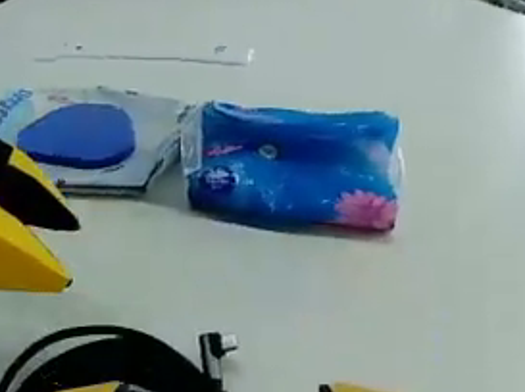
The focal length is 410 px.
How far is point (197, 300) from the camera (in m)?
0.219
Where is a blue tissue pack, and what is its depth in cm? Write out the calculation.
Position in the image: (272, 166)
Edges: (183, 160), (400, 173)
Span in the image = √((400 − 183)² + (173 − 160)²) = 217 px
True span ≈ 14.4 cm
Depth = focal length × true span ÷ span in the image = 410 × 14.4 ÷ 217 = 27.2 cm
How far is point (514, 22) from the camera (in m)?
0.646
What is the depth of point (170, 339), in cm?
20.3
